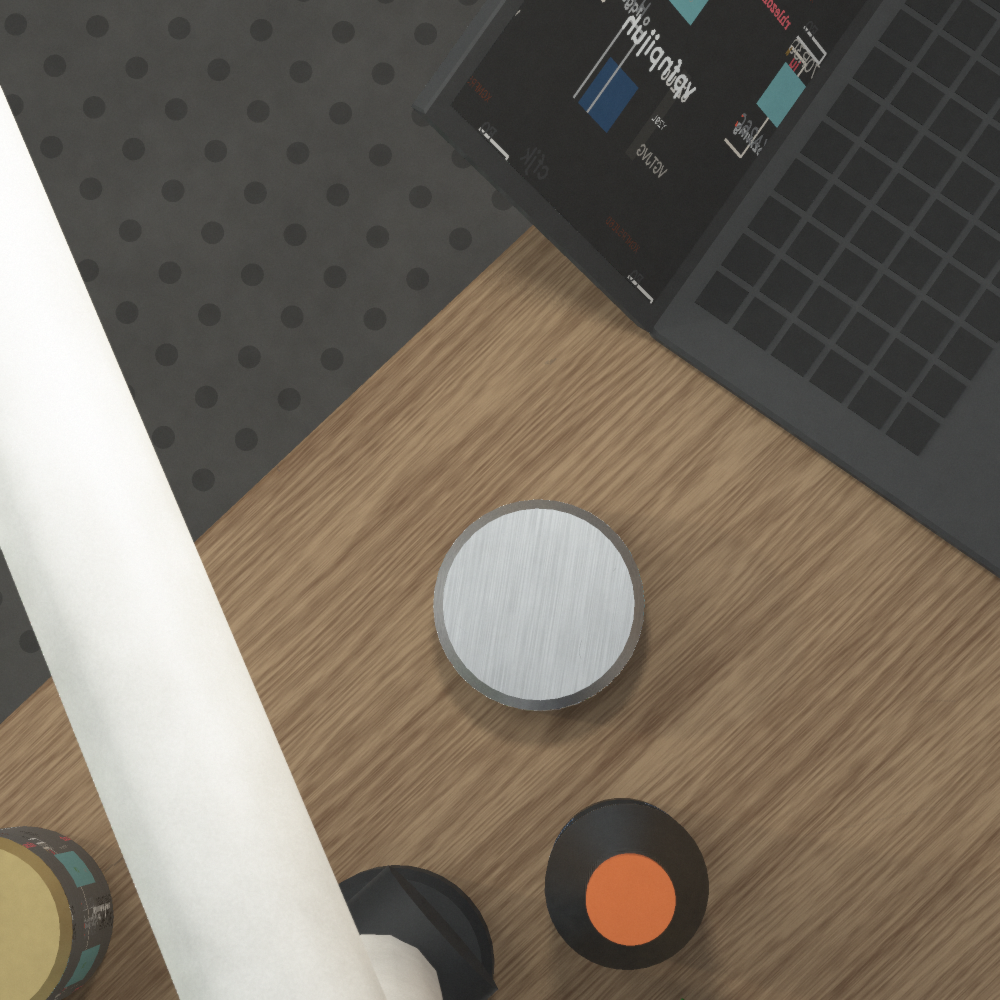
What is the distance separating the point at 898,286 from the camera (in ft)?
4.116

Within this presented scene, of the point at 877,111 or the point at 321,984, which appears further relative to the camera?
the point at 877,111

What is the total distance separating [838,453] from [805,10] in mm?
180

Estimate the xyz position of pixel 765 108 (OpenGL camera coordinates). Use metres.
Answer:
(0.108, 0.159, -1.243)

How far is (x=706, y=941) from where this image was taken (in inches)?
49.15

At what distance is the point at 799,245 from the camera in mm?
1257

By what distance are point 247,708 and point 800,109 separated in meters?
0.573

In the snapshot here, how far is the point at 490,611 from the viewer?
4.024 feet

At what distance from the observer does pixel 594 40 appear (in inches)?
45.43

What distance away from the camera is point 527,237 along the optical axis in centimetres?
127.3

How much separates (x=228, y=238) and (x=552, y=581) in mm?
854

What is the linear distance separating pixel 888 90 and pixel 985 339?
11.1 cm

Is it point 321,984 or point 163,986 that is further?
point 163,986

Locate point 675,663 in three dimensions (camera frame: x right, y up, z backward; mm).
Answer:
(72, -67, -1258)

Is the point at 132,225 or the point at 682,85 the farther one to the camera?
the point at 132,225

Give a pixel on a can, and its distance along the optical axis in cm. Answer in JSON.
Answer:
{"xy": [538, 605], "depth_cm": 122.6}

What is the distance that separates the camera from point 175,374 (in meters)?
2.024

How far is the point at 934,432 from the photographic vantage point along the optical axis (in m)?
1.250
